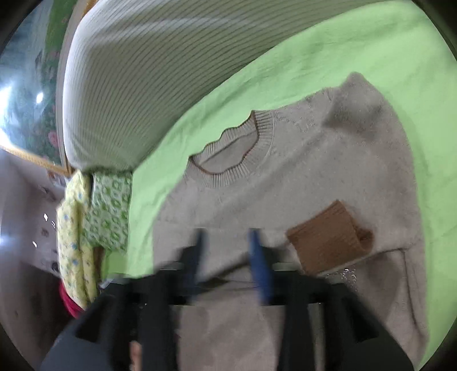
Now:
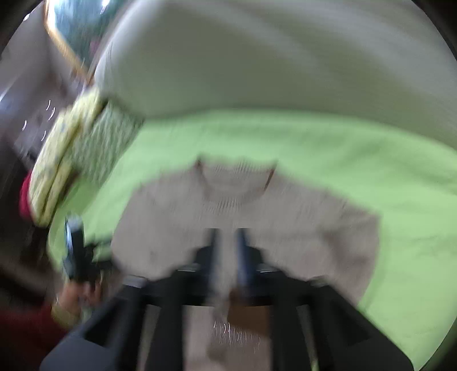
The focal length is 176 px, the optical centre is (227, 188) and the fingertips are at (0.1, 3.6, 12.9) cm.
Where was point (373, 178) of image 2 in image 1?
[335, 63]
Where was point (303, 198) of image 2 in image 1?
[293, 117]
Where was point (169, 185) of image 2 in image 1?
[180, 198]
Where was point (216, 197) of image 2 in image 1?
[223, 175]
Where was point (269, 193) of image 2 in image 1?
[264, 136]
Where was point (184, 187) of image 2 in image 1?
[193, 189]
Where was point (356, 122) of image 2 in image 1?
[290, 39]
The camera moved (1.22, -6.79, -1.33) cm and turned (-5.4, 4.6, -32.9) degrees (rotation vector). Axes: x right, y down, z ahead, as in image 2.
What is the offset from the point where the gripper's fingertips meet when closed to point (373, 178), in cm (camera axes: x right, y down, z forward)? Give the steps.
In image 1: (335, 63)
Lens distortion: too large to triangulate
Depth ~ 17.8 cm
Right of the camera ~ 19.8 cm
Down from the camera ~ -1.4 cm
From the fingertips = (right, down, depth) - fingertips = (19.8, -1.4, 17.8) - (0.1, 3.6, 12.9) = (19.7, -5.0, 4.9) cm
Between the fingers? no
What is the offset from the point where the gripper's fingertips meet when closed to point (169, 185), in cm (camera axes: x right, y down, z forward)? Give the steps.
In image 1: (180, 198)
Lens distortion: small
Corrected for the turn = (180, 198) rotated by (5.4, -4.6, 32.9) degrees = (172, 150)
Shift in y = 150 - 185 = -35 px
Pixels from centre = 150 - 188 = -38 px
Depth = (focal length * move down - pixels from centre * move ahead) / shift = (176 * (-6.79) - (-38) * (-1.33)) / (-35) = (-1195.04 - 50.54) / (-35) = -1245.58 / (-35) = 35.6 cm
Right of the camera ~ -12.2 cm
Down from the camera ~ -0.8 cm
From the fingertips = (right, down, depth) - fingertips = (-12.2, -0.8, 35.6) - (0.1, 3.6, 12.9) = (-12.3, -4.4, 22.7) cm
Between the fingers? no
